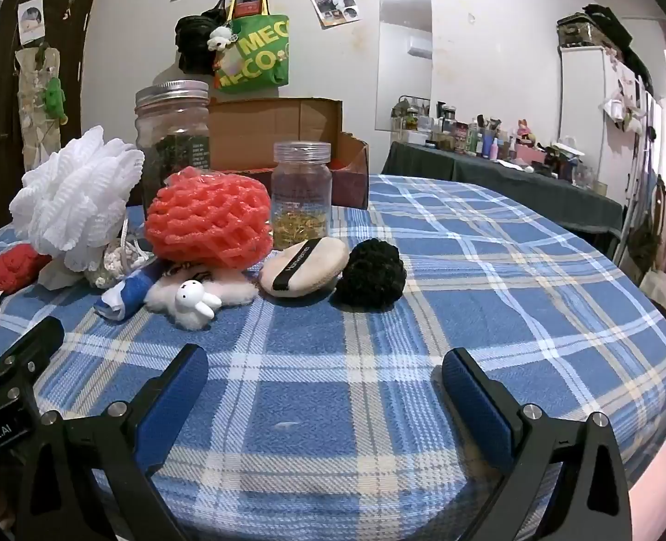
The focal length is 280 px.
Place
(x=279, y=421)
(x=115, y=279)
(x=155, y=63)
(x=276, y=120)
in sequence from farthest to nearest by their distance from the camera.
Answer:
(x=155, y=63)
(x=276, y=120)
(x=115, y=279)
(x=279, y=421)

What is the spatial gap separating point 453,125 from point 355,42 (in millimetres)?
639

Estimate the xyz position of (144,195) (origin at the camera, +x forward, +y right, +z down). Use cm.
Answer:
(16.8, -13.6, -5.4)

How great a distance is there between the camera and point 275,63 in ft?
3.144

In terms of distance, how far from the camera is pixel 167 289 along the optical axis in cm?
13.3

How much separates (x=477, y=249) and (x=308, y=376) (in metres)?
0.186

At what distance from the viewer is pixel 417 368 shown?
0.362 ft

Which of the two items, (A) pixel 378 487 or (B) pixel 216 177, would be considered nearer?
(A) pixel 378 487

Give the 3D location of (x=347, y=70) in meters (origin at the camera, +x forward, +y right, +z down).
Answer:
(1.156, 0.079, -0.983)

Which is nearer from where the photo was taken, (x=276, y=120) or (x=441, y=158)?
(x=276, y=120)

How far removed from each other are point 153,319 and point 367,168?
0.242 meters

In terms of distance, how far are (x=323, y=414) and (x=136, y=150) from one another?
0.181 m

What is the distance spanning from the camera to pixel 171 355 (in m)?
0.107

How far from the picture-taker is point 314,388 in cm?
10.0

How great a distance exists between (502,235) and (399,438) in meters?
0.265

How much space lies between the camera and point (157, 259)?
0.502ft

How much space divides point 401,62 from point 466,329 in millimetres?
1516

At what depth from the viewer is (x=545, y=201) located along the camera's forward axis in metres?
0.838

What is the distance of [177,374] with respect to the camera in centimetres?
7.8

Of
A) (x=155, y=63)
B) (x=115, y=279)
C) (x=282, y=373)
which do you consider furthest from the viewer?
(x=155, y=63)

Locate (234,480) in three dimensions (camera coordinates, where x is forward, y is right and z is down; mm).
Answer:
(63, -28, 62)

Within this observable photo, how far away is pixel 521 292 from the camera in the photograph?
16.5 centimetres

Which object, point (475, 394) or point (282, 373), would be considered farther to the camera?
point (282, 373)
